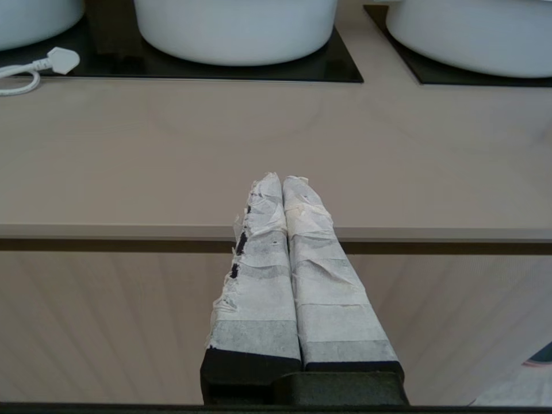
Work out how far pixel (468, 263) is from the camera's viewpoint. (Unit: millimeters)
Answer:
374 mm
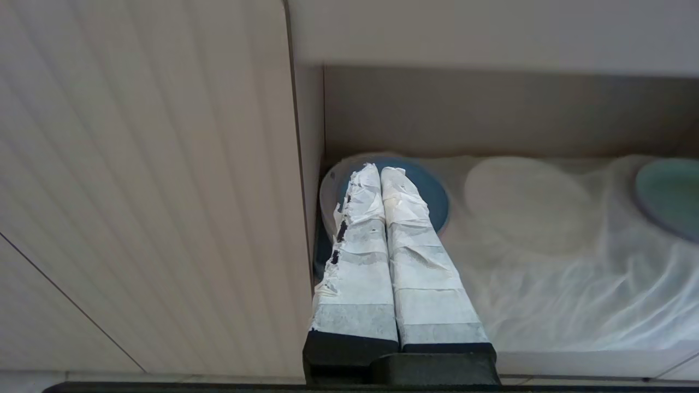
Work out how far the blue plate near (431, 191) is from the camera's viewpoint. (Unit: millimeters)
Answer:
631 mm
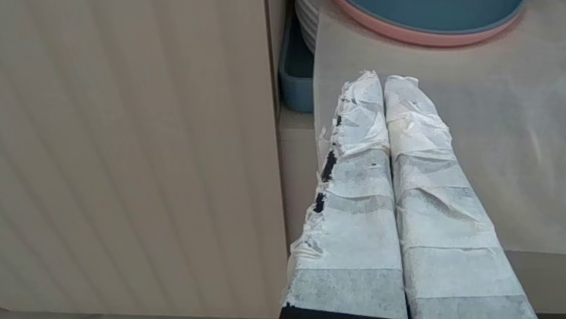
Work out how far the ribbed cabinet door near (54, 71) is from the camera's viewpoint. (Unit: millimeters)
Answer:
384 mm
